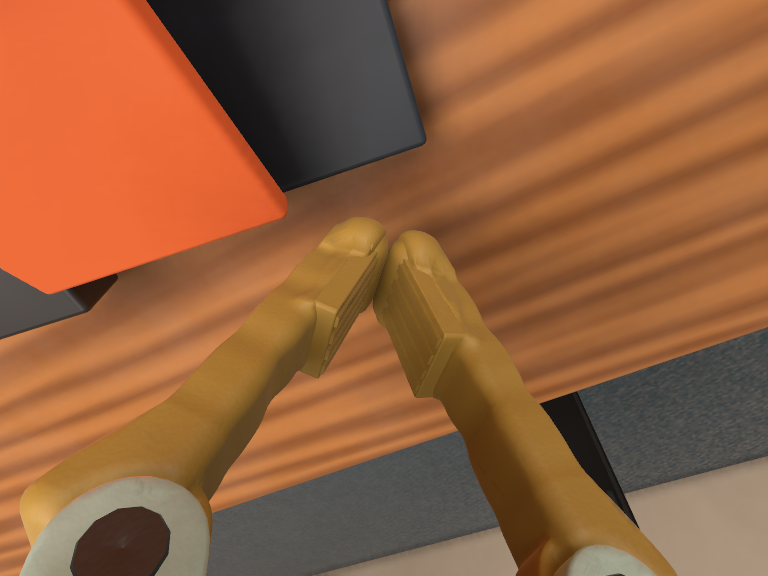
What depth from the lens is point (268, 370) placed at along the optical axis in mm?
81

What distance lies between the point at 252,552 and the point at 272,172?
2168 millimetres

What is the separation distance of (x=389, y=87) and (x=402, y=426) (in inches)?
6.69

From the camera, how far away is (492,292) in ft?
0.619

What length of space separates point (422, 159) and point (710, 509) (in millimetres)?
1856

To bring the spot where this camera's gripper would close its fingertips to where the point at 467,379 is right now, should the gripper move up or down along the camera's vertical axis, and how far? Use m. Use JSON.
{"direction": "down", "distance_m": 0.027}

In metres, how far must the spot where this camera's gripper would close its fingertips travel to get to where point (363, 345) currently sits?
0.078

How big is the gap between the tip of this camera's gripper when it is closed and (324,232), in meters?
0.046

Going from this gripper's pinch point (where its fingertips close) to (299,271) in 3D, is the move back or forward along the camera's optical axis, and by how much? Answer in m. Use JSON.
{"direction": "back", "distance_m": 0.031}

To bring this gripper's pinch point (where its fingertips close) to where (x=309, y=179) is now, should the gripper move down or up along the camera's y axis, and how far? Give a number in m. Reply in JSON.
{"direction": "up", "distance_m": 0.028}

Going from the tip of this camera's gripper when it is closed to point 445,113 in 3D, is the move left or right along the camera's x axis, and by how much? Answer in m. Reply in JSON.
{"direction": "right", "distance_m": 0.021}

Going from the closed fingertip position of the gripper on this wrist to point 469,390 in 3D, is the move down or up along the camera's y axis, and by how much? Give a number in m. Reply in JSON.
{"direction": "down", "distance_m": 0.029}

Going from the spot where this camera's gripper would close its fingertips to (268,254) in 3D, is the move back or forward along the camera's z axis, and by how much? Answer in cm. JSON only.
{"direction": "forward", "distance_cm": 4.3}

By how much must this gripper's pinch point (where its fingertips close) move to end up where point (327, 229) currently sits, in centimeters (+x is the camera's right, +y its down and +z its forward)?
(-2.0, -1.5, 3.7)

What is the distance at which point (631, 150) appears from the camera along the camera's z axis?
0.155 metres

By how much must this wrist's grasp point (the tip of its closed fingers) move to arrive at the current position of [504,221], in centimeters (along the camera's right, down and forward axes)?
(4.7, -1.8, 3.5)

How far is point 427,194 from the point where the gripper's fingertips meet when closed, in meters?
0.043

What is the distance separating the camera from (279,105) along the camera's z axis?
132 millimetres

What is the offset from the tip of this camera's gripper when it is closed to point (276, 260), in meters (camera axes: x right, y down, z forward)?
(-0.042, -0.004, 0.045)

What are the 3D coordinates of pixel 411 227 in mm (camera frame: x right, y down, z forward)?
(10, -23, 172)
